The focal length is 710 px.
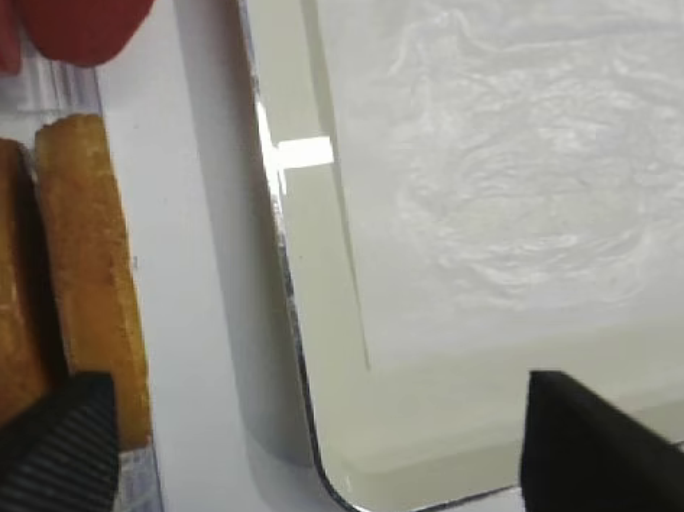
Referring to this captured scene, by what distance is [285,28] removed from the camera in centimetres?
28.2

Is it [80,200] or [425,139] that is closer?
[80,200]

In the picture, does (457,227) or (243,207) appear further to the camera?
(457,227)

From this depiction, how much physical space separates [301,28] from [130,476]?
0.607ft

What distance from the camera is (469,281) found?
0.300 m

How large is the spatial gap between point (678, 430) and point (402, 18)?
21.4 centimetres

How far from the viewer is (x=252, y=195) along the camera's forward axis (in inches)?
10.96

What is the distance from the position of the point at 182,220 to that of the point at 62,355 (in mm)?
105

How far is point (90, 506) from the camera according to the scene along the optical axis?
0.107 m

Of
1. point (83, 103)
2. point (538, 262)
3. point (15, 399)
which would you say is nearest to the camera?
point (15, 399)

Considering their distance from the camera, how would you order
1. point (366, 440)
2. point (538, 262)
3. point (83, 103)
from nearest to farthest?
point (83, 103), point (366, 440), point (538, 262)

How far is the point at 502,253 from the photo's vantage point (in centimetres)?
30.5

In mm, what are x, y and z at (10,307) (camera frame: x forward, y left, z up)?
(160, 76, -12)

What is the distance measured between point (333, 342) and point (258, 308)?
33 millimetres

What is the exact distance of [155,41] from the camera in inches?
10.67

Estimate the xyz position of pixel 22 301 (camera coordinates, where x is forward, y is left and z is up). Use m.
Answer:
(0.162, 0.074, -0.011)

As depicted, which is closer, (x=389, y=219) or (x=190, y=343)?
(x=190, y=343)

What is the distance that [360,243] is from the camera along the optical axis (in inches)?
11.31

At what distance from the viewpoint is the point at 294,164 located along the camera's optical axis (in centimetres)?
28.1

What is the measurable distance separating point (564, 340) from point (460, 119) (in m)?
0.106

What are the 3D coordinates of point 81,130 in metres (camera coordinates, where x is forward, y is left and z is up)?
(0.179, 0.066, 0.032)

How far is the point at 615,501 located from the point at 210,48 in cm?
23.4

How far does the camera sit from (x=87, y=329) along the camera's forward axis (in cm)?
16.3
